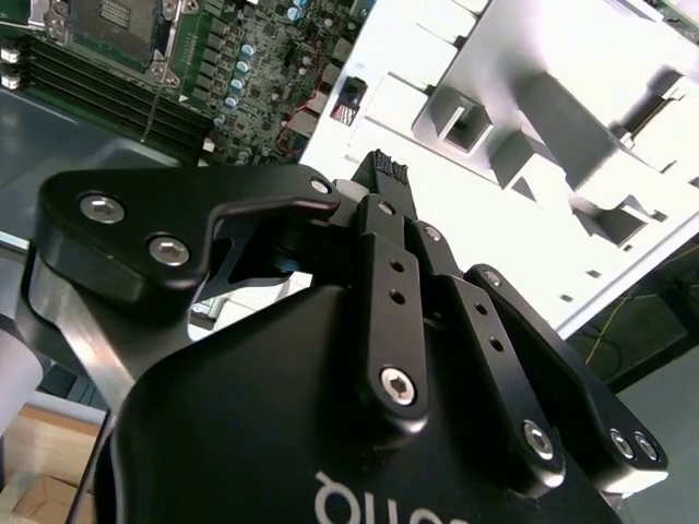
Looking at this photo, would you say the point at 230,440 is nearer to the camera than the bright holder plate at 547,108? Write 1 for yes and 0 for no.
1
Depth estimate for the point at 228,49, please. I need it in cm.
30.7
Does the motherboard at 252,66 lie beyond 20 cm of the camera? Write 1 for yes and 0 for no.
1
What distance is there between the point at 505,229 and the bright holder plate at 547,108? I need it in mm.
142
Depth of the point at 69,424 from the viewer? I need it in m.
1.026
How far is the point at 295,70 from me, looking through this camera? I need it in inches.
12.4
